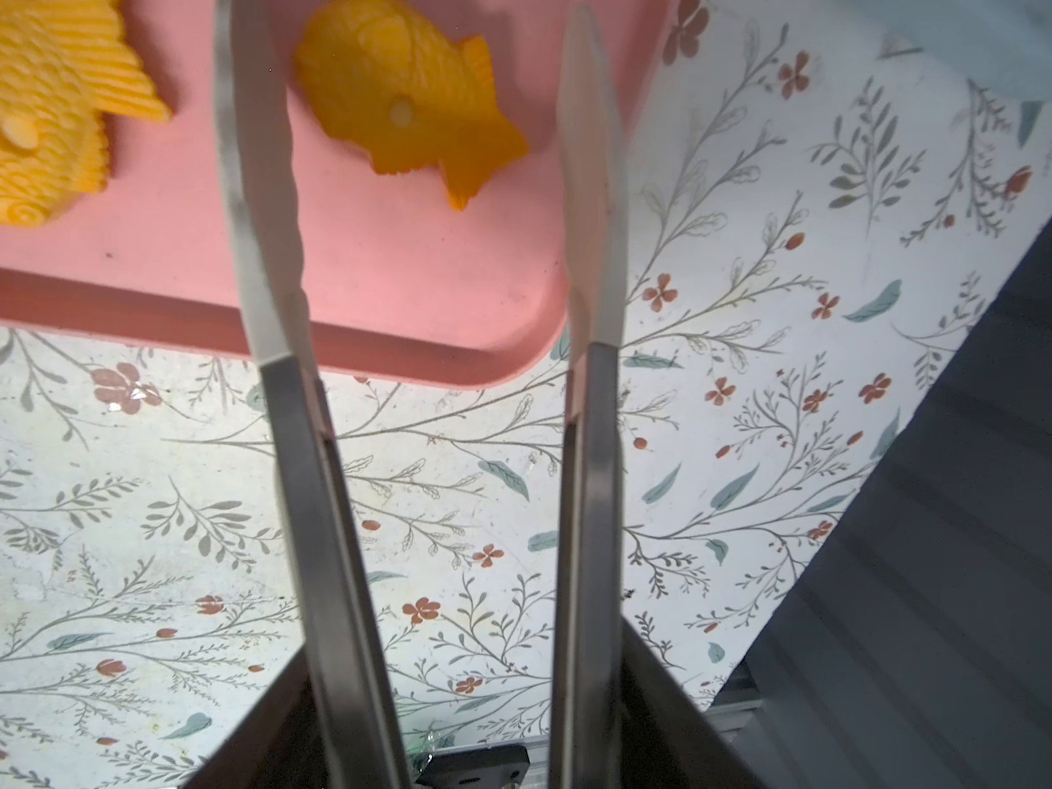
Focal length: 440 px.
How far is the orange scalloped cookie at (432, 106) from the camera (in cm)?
11.0
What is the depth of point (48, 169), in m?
0.105
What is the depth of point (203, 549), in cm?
18.4
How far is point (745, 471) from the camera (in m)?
0.234
